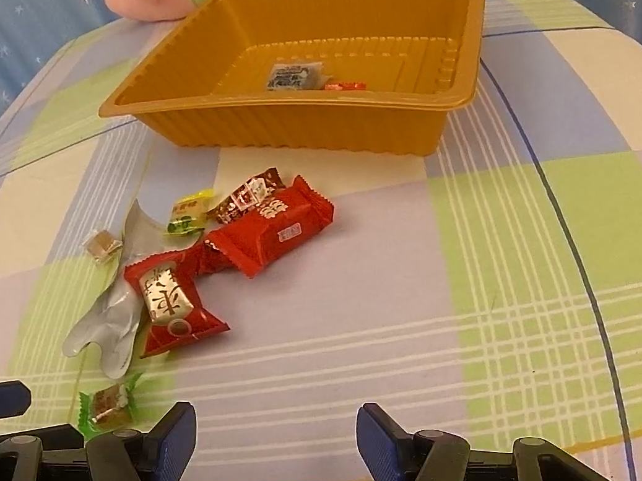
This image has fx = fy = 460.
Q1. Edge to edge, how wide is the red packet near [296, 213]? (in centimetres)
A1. 3.1 centimeters.

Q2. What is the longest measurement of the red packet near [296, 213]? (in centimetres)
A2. 6.4 centimeters.

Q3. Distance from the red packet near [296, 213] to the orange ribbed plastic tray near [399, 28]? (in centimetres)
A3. 24.2 centimeters.

